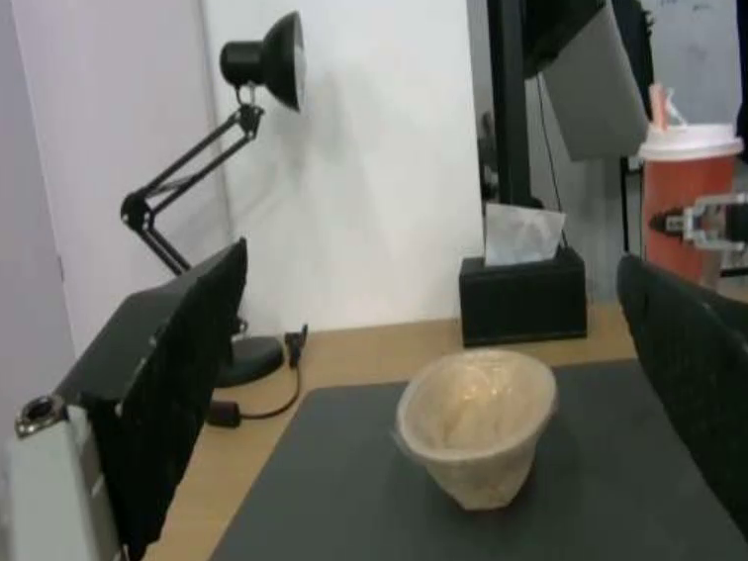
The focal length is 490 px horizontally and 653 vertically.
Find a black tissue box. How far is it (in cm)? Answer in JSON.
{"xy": [520, 302], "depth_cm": 78.5}
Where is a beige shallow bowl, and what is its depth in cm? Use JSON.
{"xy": [474, 414], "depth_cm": 54.0}
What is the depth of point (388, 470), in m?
0.529
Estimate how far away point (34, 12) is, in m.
1.003
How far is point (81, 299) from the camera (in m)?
1.089
